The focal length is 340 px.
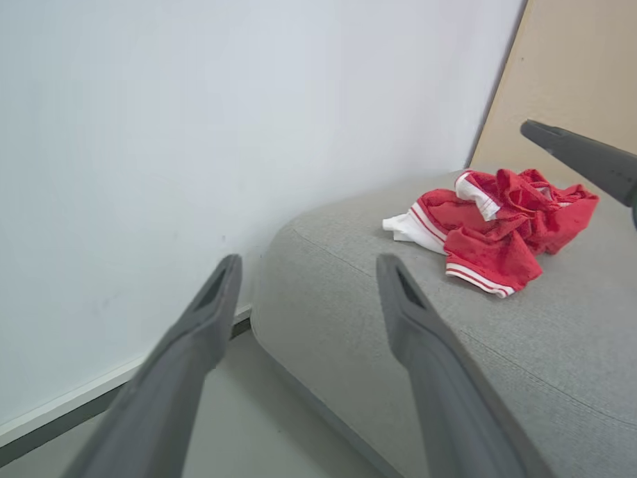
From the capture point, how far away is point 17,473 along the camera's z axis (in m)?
0.39

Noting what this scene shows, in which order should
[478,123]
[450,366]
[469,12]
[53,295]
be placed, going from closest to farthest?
[450,366], [53,295], [469,12], [478,123]

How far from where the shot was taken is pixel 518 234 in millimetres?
427

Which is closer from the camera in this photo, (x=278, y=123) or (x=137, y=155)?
(x=137, y=155)

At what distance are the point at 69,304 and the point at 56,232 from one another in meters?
0.10

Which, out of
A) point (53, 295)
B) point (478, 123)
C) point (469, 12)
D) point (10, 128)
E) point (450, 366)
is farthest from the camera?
point (478, 123)

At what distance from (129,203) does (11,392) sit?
0.916ft

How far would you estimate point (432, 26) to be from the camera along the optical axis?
2.564 ft

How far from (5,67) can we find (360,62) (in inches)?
21.60

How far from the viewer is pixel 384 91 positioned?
753 millimetres

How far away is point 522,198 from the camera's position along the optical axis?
0.42 m

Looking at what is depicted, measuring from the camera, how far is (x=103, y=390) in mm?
487

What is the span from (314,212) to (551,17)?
103.9 cm

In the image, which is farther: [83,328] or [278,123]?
[278,123]

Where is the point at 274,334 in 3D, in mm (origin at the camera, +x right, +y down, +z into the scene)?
(-69, 148, 520)

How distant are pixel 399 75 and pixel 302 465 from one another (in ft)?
2.55

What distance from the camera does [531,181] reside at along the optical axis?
0.46 m

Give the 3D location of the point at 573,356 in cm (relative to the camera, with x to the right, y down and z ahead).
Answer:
(25.7, 11.9, 34.0)

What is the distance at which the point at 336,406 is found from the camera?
46.0 centimetres

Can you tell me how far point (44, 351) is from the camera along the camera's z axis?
40.6 centimetres

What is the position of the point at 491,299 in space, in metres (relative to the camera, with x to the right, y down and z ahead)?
(0.200, 0.070, 0.399)

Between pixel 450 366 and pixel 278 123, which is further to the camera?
pixel 278 123

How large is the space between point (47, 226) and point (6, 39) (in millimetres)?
181
